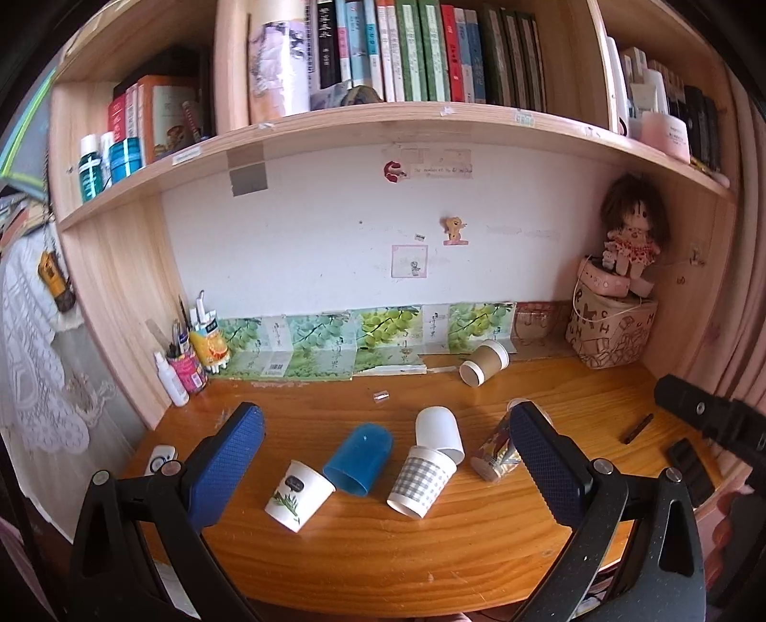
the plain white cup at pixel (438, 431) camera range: 39 centimeters
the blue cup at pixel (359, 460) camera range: 36 centimeters
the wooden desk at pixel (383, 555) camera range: 28 centimeters
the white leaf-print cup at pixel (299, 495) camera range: 31 centimeters
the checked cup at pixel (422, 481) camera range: 32 centimeters
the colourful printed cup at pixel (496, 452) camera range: 34 centimeters
